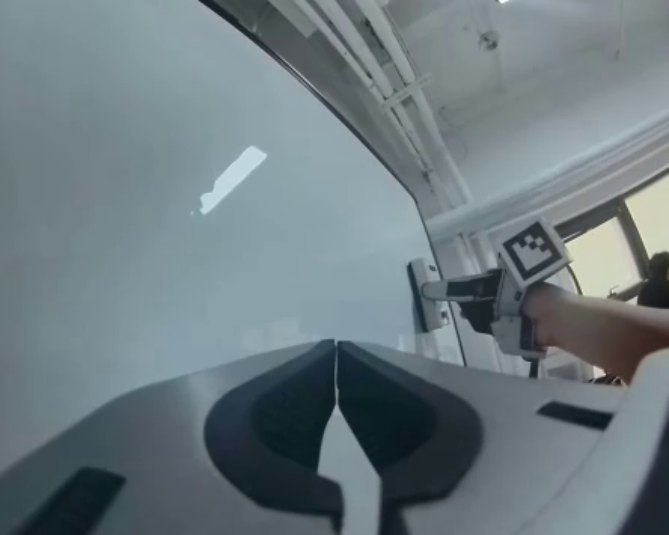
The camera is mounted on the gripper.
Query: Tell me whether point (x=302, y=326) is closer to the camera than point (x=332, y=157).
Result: yep
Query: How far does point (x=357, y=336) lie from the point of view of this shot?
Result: 0.195 m
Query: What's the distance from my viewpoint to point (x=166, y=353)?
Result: 0.081 m
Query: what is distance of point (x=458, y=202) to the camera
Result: 1.809 m
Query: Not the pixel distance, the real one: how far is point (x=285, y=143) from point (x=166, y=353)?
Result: 0.187 m
